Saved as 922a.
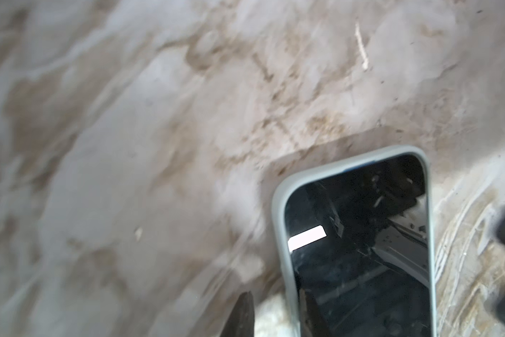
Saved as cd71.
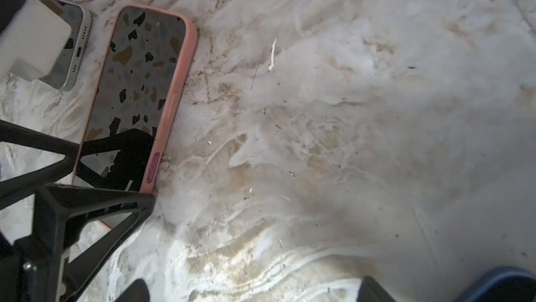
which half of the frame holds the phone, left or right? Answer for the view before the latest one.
Right.
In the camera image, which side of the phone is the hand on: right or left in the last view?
Right.
